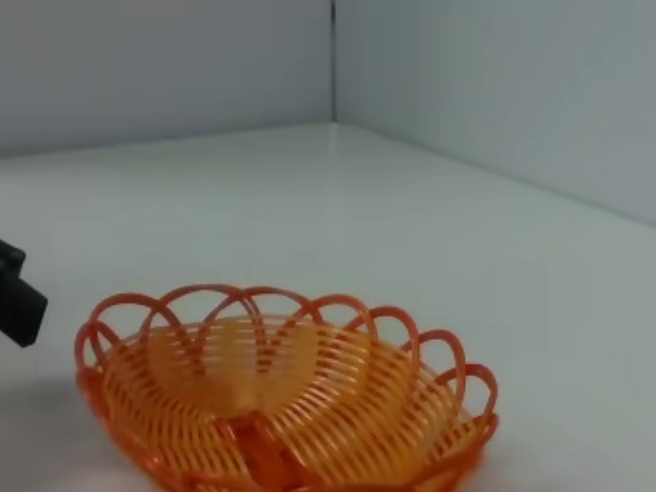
**What's the depth of point (208, 336) in this frame (centimeters)?**
44.5

**Estimate depth: point (81, 477). [centimeters]**
39.6

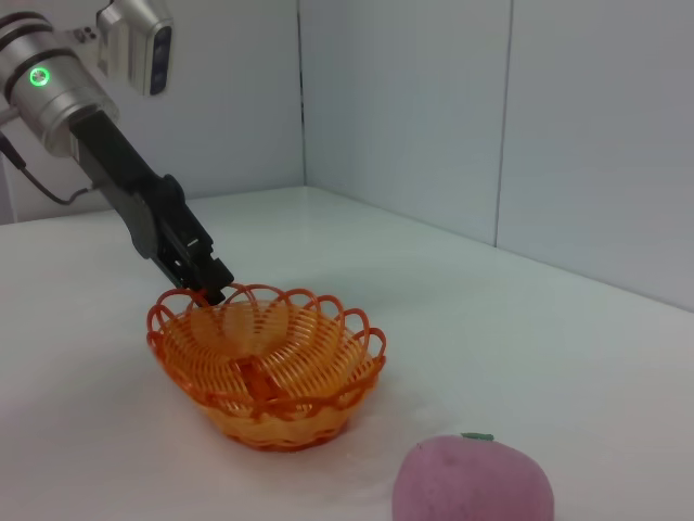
**What's the depth of point (352, 161) in this frame (centimeters)?**
87.9

**Estimate depth: point (185, 47). [centimeters]**
85.8

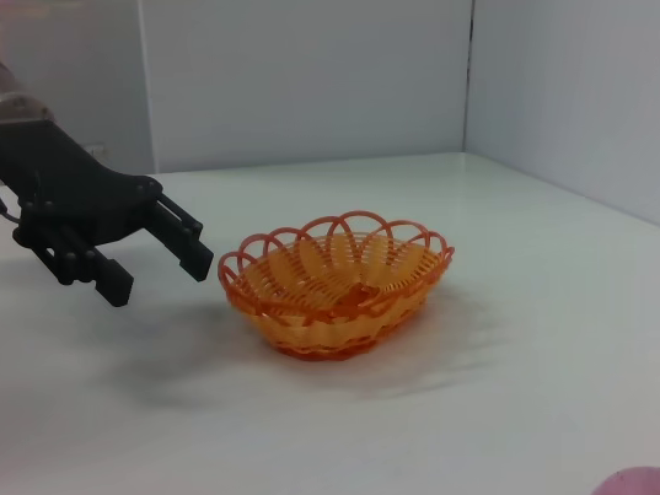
**What's the depth of point (540, 113) in this frame (centimeters)?**
82.3

**Estimate depth: point (503, 385). [centimeters]**
39.9

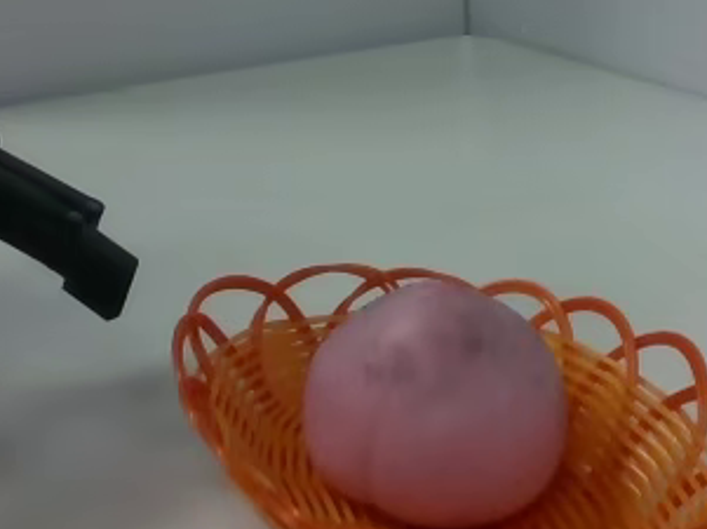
**What's the depth of point (252, 252) in this frame (centimeters)?**
56.1

**Estimate depth: point (238, 513). [centimeters]**
37.2

